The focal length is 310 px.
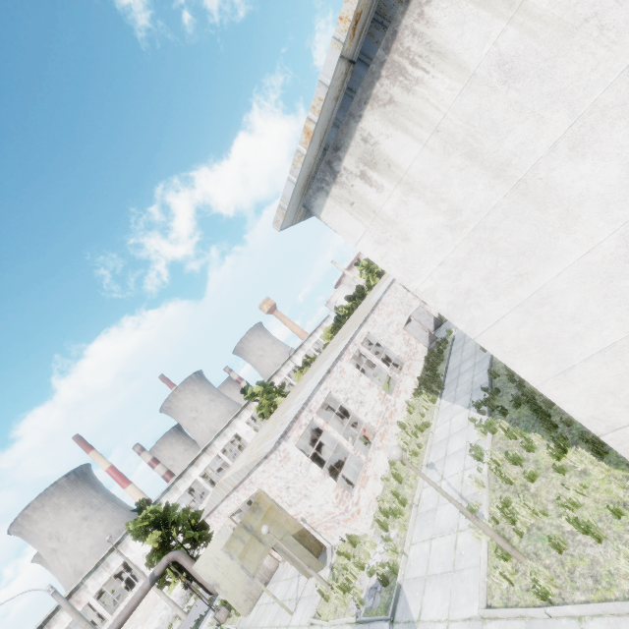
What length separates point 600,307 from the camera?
461cm

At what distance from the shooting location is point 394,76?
177 inches

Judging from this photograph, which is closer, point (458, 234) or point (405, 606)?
point (458, 234)

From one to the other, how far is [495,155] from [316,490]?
12775 mm

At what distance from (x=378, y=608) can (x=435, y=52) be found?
12892 millimetres

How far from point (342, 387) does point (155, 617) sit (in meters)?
34.9

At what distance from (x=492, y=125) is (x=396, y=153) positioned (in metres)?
1.31

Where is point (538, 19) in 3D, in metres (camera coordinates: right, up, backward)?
(2.59, 3.42, -3.64)

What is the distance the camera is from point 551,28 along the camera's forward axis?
11.9 ft

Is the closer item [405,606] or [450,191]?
[450,191]

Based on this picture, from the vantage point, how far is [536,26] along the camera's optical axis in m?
3.67

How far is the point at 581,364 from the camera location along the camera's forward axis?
507 centimetres

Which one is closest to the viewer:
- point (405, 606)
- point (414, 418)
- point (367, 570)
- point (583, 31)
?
point (583, 31)

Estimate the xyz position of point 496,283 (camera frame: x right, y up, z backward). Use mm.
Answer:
(2960, 503, -5105)

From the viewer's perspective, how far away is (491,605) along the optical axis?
641 centimetres

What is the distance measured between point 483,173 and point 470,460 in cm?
916

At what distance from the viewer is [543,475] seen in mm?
7500

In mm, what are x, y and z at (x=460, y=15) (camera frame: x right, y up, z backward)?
(1816, 3724, -3914)

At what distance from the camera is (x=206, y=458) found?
141ft

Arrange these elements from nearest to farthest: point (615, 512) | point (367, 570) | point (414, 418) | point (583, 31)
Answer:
point (583, 31), point (615, 512), point (367, 570), point (414, 418)

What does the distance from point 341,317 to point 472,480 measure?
37.9 metres

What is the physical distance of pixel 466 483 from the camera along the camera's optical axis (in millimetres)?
9578

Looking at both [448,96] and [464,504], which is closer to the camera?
[448,96]
